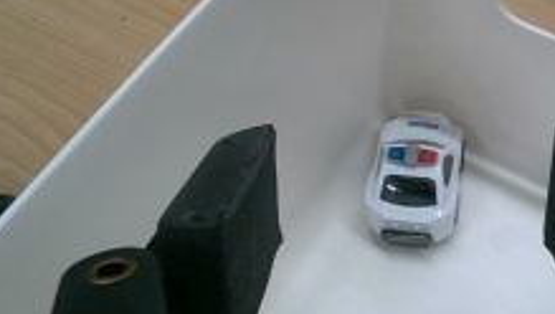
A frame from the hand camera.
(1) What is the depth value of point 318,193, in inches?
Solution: 10.2 in
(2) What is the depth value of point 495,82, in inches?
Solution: 8.6 in
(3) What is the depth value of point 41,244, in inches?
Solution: 5.8 in
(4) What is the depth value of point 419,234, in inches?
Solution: 9.1 in
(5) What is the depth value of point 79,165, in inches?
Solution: 5.7 in
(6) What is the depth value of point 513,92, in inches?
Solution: 8.4 in
